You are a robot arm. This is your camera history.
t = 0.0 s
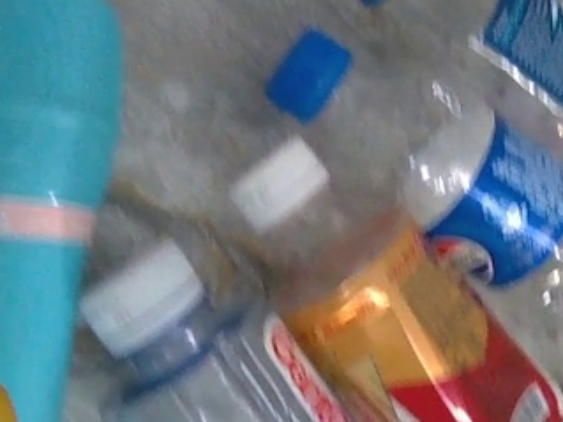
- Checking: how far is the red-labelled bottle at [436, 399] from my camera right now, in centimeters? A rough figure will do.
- About 21 cm.
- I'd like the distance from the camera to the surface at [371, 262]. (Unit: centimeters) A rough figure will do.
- About 20 cm.
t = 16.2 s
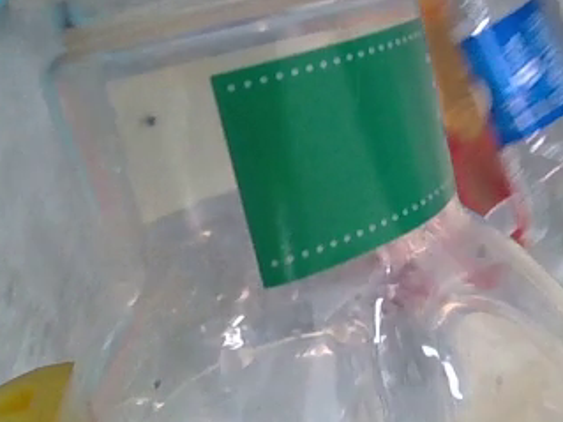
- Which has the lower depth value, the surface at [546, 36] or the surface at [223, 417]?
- The surface at [223, 417].
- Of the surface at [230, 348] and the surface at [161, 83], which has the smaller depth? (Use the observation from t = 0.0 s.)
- The surface at [230, 348].
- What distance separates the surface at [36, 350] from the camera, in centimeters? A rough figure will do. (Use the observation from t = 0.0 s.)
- About 19 cm.
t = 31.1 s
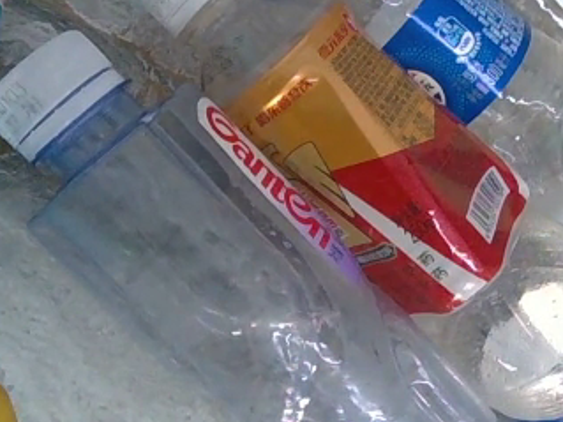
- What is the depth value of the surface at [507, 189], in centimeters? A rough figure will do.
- About 21 cm.
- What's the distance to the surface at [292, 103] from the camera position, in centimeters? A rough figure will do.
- About 19 cm.
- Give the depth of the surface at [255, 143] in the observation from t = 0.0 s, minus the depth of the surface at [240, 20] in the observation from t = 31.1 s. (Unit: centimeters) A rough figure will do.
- 6 cm.
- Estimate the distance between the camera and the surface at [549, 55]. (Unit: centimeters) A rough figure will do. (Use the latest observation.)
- About 23 cm.
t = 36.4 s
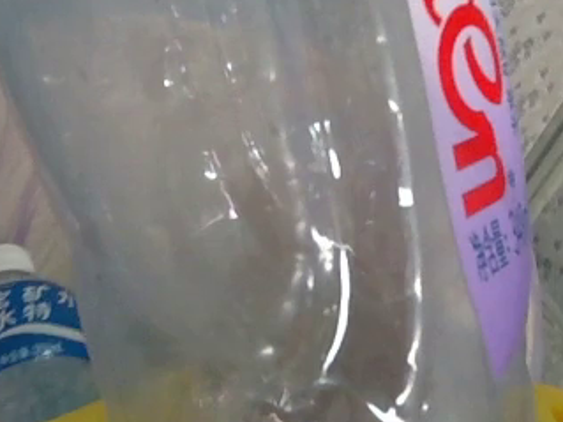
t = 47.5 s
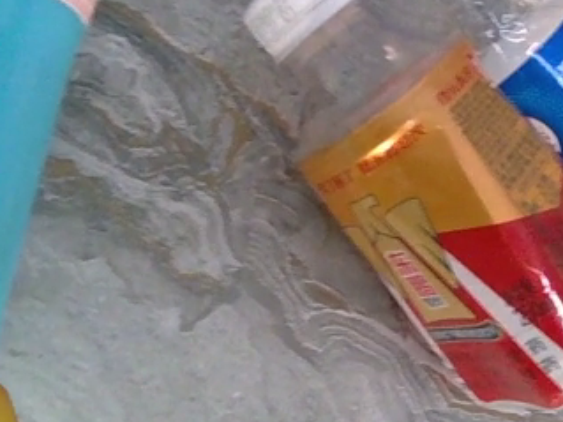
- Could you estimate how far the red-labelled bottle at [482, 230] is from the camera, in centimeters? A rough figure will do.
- About 16 cm.
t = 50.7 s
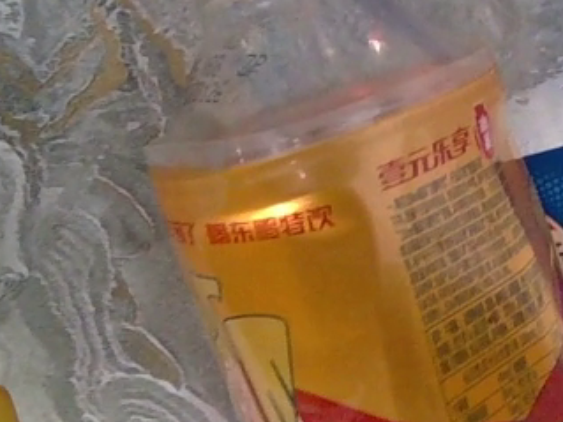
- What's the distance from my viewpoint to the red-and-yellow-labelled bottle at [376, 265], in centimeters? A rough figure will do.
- About 9 cm.
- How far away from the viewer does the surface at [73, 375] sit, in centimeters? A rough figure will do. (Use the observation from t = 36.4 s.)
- About 32 cm.
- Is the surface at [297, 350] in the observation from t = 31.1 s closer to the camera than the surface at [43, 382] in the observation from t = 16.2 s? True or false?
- False.
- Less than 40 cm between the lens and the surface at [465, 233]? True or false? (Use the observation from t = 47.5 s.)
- True.
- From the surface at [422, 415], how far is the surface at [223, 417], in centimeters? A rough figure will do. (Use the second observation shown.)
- About 2 cm.
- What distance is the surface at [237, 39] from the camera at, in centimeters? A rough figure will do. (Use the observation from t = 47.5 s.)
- About 21 cm.
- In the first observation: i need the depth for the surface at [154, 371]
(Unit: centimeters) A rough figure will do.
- About 19 cm.
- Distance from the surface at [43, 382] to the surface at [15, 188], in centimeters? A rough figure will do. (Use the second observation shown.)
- About 11 cm.
